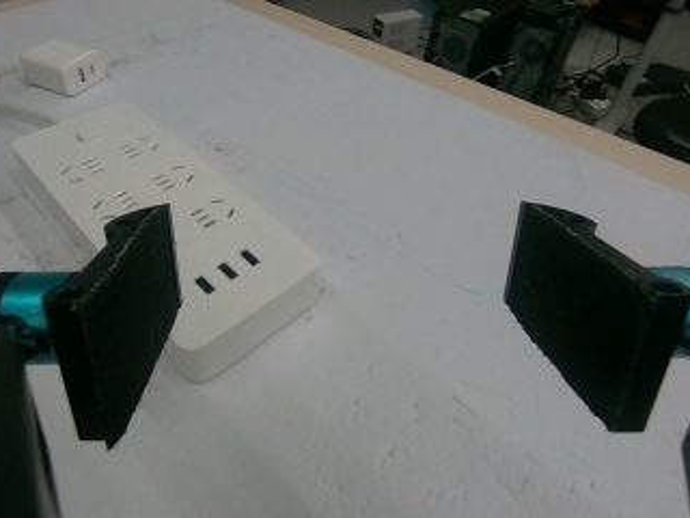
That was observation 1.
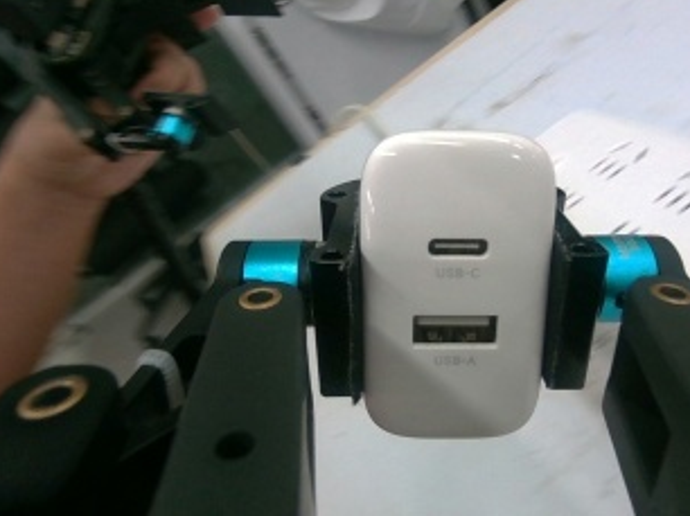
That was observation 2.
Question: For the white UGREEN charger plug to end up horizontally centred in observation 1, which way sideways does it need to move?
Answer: right

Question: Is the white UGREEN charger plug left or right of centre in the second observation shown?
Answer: right

